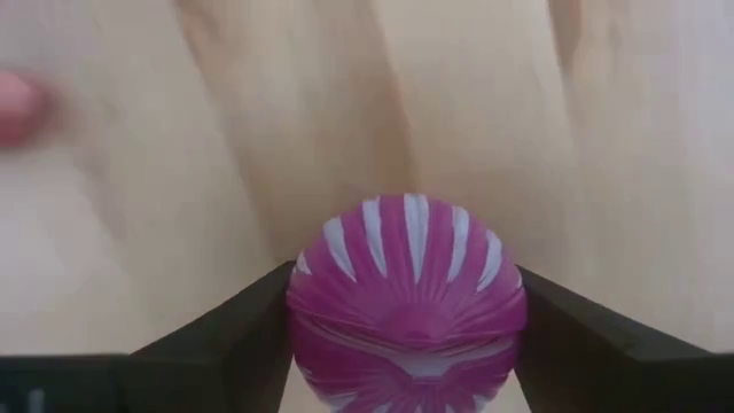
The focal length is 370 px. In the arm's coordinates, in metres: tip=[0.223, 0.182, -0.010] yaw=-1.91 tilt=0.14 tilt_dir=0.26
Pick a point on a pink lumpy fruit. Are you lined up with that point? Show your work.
Pink lumpy fruit: at (406, 293)
Going straight down, the gripper lands at: (399, 273)
Gap right in the image ~ 0.001 m
Gap up in the image ~ 0.010 m (as if seen from straight overhead; perspective puts the point's pixel below the landing spot)
Image right, in the arm's axes = (cos(yaw), sin(yaw)) = (cos(-1.91), sin(-1.91)) = (-0.333, -0.943)
Image up, in the arm's axes = (-sin(yaw), cos(yaw)) = (0.943, -0.333)
Move = gap right * image right + gap up * image up = 0.001 * (-0.333, -0.943) + 0.010 * (0.943, -0.333) = (0.009, -0.004) m
New position = tip + move = (0.223, 0.182) + (0.009, -0.004) = (0.232, 0.178) m
Length of the move = sqrt(0.009**2 + (-0.004)**2) = 0.010 m
Lined up (within 0.02 m)? 0.010 < 0.02, so yes
